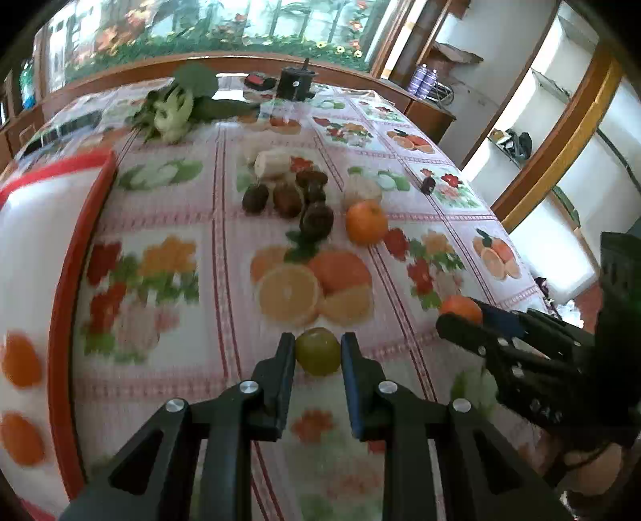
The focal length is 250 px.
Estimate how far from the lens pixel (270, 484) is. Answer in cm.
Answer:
9.2 cm.
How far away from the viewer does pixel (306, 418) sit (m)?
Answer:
0.118 m.
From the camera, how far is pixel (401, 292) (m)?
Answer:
0.185 m.
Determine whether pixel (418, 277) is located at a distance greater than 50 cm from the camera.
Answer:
No.
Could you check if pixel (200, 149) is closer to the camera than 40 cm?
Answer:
Yes.
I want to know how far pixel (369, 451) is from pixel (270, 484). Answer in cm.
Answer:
5.9 cm.
